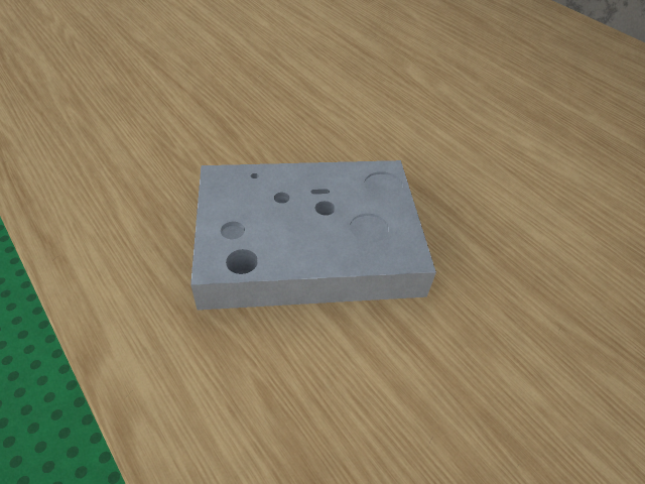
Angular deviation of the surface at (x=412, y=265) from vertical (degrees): 90 deg
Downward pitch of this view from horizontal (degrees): 49 deg
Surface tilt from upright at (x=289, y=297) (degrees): 0 deg
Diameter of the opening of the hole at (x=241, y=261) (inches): 1 inch
